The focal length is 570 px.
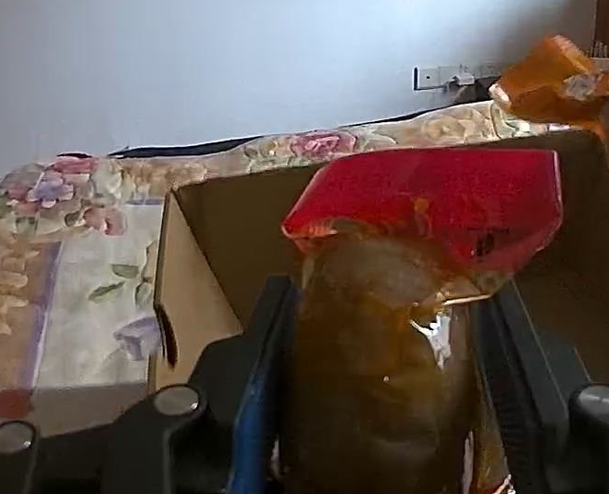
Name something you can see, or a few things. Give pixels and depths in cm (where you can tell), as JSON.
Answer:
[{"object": "red-topped snack pouch", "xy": [398, 327], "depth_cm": 9.6}, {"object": "open cardboard box", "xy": [204, 263]}]

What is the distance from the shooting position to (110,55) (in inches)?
67.80

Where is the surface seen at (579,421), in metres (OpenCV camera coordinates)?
(0.039, 0.027, 0.074)

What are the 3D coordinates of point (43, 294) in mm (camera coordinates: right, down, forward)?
(-388, 83, 781)

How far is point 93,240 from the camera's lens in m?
0.92

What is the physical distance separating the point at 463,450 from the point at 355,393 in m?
0.02

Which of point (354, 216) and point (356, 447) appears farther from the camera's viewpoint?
point (354, 216)

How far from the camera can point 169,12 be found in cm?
166.7

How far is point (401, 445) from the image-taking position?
91 millimetres

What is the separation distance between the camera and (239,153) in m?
1.13

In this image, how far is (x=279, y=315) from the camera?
4.21 inches

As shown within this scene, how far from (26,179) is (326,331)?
3.660 feet

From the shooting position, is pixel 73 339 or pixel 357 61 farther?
pixel 357 61

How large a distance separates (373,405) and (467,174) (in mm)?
54

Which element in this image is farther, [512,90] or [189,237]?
[189,237]

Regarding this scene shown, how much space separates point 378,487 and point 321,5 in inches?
71.53

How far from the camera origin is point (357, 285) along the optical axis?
101mm

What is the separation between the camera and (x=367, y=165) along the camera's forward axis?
4.89 inches
